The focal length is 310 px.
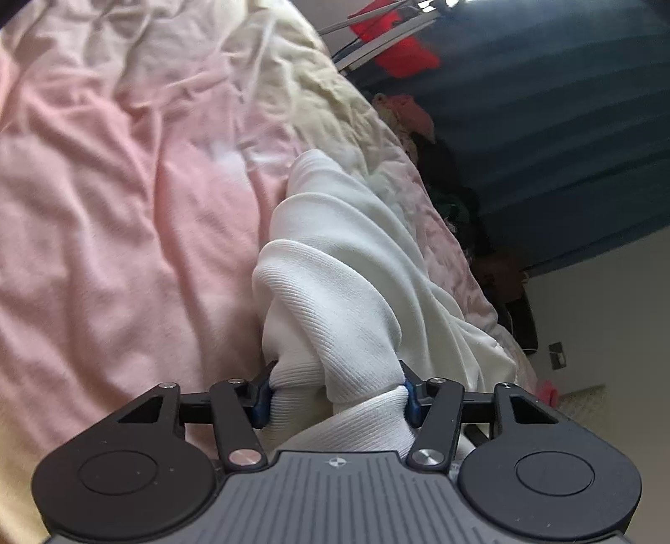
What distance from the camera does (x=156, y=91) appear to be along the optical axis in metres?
0.164

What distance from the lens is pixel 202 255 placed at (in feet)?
0.572

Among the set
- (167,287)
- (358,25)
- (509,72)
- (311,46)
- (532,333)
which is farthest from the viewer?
(532,333)

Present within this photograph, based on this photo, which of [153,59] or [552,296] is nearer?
[153,59]

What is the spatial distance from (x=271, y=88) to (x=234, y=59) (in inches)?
2.38

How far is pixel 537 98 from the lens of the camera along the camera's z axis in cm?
116.6

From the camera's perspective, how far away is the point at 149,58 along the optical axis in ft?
0.519

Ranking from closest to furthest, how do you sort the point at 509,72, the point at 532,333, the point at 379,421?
1. the point at 379,421
2. the point at 509,72
3. the point at 532,333

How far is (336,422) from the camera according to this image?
10.0cm

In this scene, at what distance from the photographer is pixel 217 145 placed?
0.213m

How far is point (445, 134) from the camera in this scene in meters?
1.463

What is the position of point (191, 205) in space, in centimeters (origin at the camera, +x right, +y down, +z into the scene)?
(-9.5, -5.5, 17.7)

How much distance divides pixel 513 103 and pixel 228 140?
1.671 meters

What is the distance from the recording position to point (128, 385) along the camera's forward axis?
11.9 centimetres

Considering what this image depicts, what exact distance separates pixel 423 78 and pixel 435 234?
3.935ft

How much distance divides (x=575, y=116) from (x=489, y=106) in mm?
541

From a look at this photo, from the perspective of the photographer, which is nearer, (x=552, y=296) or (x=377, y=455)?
(x=377, y=455)

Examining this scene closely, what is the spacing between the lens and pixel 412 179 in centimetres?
55.9

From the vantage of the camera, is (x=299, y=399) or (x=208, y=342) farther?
(x=208, y=342)

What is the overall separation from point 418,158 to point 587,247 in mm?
1444

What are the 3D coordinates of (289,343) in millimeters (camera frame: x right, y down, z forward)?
(-20, 20, 120)

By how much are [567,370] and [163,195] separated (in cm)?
191.2

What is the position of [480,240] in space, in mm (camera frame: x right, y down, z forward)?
(865, -319, 1778)
